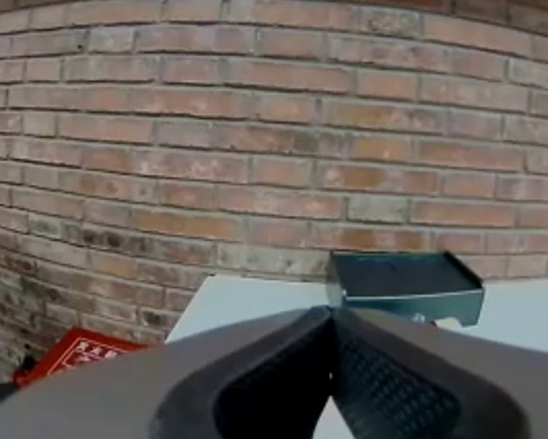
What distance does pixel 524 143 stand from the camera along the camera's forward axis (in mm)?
481

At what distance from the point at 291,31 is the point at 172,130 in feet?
0.954

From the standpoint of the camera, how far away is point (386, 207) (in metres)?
0.562

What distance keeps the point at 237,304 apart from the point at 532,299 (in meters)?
0.582

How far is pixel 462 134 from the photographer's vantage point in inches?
19.57

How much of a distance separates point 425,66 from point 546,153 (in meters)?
0.327

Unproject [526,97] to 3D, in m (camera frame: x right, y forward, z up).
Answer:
(0.491, 0.452, 0.222)

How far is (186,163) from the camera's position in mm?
590

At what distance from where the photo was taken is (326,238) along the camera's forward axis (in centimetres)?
59.7

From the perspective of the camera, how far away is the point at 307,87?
1.682 feet

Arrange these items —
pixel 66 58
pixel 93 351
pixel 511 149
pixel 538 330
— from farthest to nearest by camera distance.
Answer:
1. pixel 93 351
2. pixel 66 58
3. pixel 511 149
4. pixel 538 330

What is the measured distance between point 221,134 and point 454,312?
509 mm

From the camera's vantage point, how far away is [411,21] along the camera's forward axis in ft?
1.460

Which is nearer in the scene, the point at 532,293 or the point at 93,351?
the point at 532,293

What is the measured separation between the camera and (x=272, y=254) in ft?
2.046

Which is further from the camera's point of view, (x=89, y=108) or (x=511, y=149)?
(x=89, y=108)

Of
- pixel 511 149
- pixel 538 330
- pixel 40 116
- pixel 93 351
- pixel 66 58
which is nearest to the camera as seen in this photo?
pixel 538 330

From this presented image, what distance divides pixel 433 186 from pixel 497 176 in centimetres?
14.0

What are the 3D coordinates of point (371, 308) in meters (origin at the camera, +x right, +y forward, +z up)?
(0.142, 0.453, -0.136)

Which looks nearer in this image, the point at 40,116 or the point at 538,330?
the point at 538,330

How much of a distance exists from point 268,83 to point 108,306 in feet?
2.073

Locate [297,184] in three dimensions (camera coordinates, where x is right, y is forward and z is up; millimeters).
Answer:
(43, 572, 64)

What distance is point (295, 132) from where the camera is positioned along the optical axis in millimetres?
542
